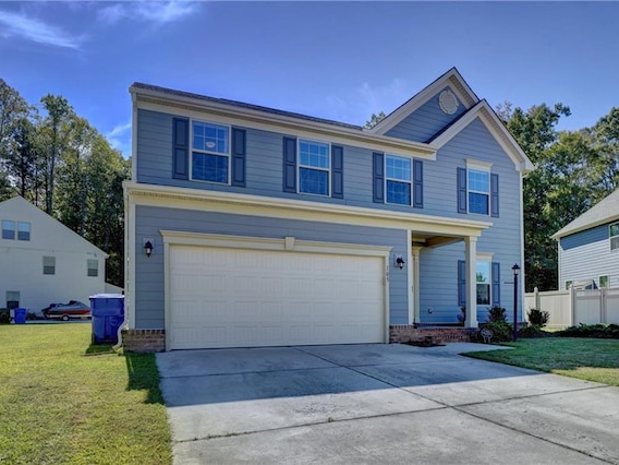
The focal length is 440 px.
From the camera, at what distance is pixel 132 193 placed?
918 centimetres

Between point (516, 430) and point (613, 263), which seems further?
point (613, 263)

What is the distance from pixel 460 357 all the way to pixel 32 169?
39.6 metres

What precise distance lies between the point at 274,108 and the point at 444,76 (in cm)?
567

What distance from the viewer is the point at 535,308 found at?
1856cm

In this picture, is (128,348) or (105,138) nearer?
(128,348)

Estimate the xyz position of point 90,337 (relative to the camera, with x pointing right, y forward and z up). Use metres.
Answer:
(-5.99, 12.12, -2.88)

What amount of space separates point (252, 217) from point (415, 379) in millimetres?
5274

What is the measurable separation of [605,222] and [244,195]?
19.0m

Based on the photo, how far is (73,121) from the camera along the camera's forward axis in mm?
37456

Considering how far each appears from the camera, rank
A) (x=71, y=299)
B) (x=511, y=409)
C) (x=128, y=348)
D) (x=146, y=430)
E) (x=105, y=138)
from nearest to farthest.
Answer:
(x=146, y=430), (x=511, y=409), (x=128, y=348), (x=71, y=299), (x=105, y=138)

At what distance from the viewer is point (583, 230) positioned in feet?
74.4

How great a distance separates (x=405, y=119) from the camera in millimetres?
13160

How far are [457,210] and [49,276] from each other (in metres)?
25.3

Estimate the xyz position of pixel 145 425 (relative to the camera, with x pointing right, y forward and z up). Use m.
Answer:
(-1.60, 4.30, -1.87)

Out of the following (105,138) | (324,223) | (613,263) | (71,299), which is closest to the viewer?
(324,223)

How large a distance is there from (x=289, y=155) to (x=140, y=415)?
25.8ft

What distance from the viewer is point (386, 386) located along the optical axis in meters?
6.30

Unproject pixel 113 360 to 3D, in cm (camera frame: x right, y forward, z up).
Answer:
(-351, 793, -229)

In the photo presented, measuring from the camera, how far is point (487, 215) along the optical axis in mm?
14189

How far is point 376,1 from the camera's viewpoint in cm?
1082

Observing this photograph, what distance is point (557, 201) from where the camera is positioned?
2857 cm

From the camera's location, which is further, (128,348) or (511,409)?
(128,348)
